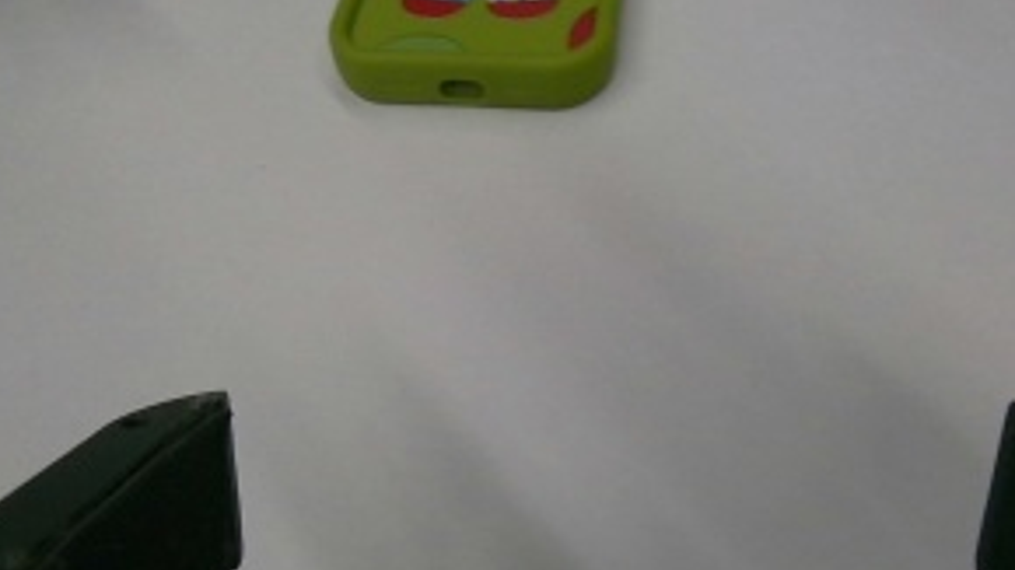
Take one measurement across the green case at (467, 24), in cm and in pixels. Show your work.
Real size ≈ 7.5 cm
Opposite edges: (330, 24), (617, 24)
Size in pixels = 617 − 330 = 287 px
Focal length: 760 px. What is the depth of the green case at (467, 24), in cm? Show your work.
Distance = focal length × real size ÷ size in pixels = 760 × 7.5 ÷ 287 = 19.9 cm
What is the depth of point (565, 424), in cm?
16.0
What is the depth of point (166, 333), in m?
0.180
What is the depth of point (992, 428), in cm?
14.9
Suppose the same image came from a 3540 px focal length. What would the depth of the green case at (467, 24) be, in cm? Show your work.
Distance = focal length × real size ÷ size in pixels = 3540 × 7.5 ÷ 287 = 92.5 cm
